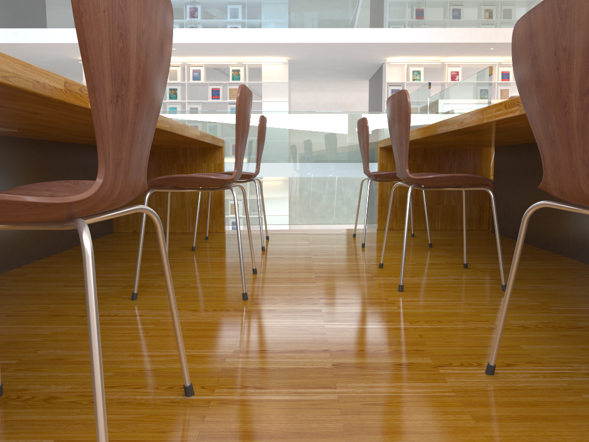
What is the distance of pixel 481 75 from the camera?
3.65 metres

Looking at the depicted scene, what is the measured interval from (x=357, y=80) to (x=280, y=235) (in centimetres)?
880

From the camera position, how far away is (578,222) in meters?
2.33

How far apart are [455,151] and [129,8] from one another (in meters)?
3.11

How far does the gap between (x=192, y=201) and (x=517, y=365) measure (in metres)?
2.53

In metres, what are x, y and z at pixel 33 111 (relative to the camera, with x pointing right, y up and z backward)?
(-0.61, 0.26, -1.19)

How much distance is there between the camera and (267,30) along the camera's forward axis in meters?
7.85

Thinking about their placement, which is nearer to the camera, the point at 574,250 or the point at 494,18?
the point at 574,250

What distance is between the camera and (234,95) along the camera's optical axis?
359 inches

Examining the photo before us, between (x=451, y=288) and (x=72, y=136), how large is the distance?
1631 millimetres

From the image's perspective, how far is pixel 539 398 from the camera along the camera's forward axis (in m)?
0.95

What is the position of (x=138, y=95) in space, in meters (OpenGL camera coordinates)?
(-0.21, 0.17, -0.69)

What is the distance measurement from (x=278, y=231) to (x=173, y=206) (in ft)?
2.32

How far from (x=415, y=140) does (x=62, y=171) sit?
1.78 meters

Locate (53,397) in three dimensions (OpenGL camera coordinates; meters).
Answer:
(-0.45, -0.33, -0.95)

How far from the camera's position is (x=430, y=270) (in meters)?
2.13

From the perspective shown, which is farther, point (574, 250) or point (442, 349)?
point (574, 250)

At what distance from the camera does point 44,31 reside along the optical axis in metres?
7.85

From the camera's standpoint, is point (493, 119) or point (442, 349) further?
point (493, 119)

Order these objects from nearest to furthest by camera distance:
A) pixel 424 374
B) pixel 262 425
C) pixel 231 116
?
pixel 262 425 < pixel 424 374 < pixel 231 116

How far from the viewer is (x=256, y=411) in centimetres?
90

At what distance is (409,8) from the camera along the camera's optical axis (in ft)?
26.0

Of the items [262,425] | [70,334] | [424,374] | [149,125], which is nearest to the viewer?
[149,125]
